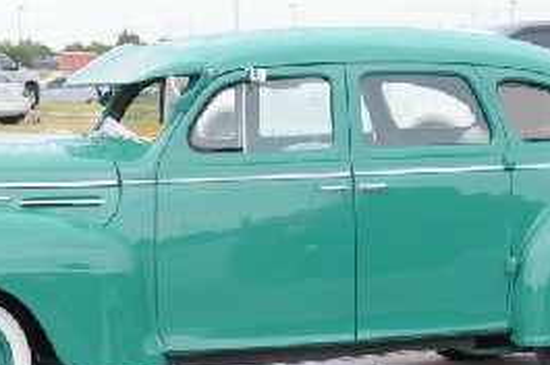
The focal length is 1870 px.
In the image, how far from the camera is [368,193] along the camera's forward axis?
8.77 meters

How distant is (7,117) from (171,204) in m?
36.8

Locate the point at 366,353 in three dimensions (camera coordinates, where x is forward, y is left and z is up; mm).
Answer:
(8904, -435, -816)

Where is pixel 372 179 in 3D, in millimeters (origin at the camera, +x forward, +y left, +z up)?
(8775, -457, 15)

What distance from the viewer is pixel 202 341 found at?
28.0 feet

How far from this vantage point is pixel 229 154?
865 centimetres

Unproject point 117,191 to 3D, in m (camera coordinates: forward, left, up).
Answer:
(8.50, 0.72, -0.04)

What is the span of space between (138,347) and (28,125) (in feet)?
118

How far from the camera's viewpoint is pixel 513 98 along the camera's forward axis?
924cm

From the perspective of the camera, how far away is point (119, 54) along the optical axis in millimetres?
9677

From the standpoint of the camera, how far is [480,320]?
9.02m

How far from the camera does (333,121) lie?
8.83 meters

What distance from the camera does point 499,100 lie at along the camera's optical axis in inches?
361

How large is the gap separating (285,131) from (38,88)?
1832 inches

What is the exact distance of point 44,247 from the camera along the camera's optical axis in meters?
8.29

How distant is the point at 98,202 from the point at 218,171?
57cm

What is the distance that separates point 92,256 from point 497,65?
89.8 inches

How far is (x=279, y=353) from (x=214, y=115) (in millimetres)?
1154
